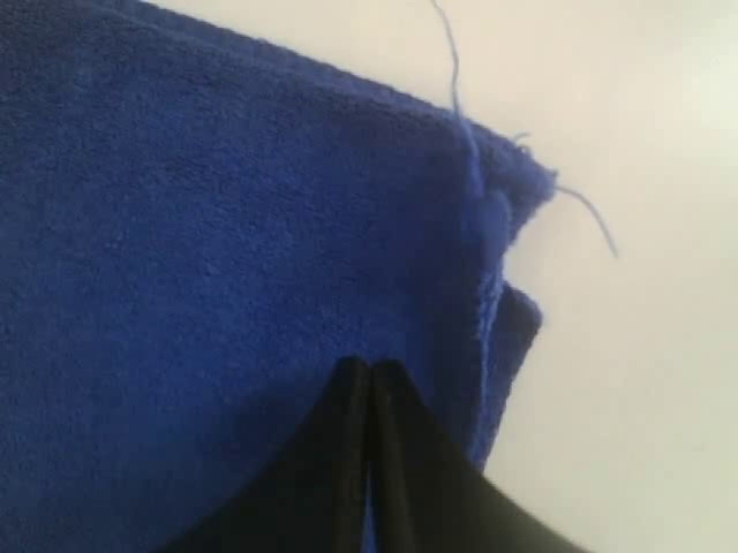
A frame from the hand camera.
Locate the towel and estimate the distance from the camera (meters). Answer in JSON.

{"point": [208, 230], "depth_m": 0.131}

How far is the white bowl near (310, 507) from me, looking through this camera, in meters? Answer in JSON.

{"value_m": null}

